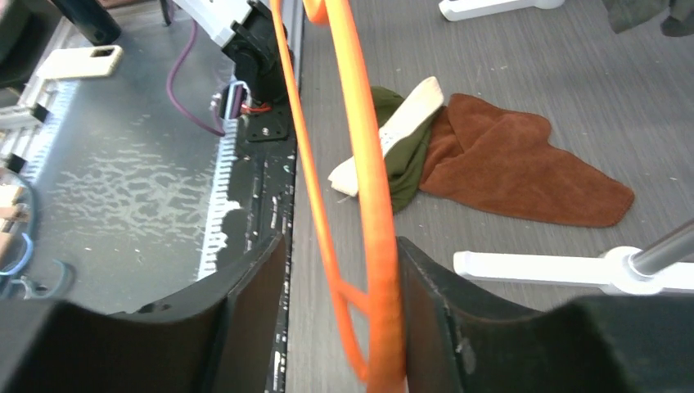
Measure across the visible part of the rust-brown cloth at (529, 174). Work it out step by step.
Real size ≈ 13.7 cm
Edges: (517, 217), (545, 118)
Size in the image = √((545 - 517)² + (217 - 118)²) = 103 px
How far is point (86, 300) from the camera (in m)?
0.490
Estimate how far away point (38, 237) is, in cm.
55.2
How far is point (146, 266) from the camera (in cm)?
49.9
